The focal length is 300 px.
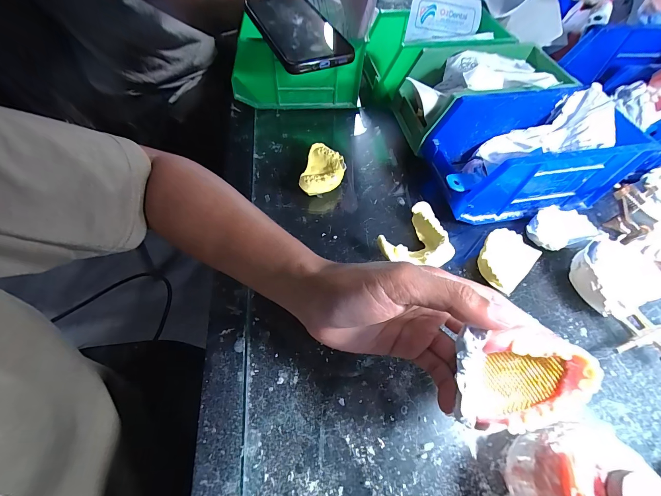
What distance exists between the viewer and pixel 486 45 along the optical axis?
348mm

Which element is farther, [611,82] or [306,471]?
[611,82]

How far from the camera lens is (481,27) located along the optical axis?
1.284ft

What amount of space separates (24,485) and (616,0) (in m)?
0.641

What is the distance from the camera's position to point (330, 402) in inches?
8.93

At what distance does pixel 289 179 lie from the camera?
1.134 feet

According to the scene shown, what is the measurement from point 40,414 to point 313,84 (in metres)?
0.414

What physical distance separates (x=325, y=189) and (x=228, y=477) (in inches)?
10.09

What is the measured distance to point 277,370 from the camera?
23.8 centimetres

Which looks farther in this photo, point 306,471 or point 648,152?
point 648,152

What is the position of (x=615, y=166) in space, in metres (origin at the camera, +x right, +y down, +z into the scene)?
(0.266, -0.076, 0.282)

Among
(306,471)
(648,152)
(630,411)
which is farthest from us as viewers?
(648,152)

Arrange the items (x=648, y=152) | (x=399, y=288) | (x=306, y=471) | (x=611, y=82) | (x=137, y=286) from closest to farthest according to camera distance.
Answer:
(x=399, y=288), (x=306, y=471), (x=648, y=152), (x=611, y=82), (x=137, y=286)

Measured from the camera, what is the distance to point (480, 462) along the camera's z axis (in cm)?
21.1

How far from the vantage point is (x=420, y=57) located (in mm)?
337

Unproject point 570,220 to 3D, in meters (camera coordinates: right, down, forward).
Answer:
(0.235, -0.027, 0.296)

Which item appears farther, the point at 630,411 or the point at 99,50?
the point at 99,50

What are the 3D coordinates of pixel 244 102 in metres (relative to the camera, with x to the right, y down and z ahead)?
(-0.118, -0.200, 0.417)

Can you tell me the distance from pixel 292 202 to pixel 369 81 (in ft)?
0.879

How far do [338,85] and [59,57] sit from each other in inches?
31.44

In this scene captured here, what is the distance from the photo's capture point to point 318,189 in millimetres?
323

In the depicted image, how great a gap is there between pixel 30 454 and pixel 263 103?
0.414 m

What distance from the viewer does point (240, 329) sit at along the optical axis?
0.843ft
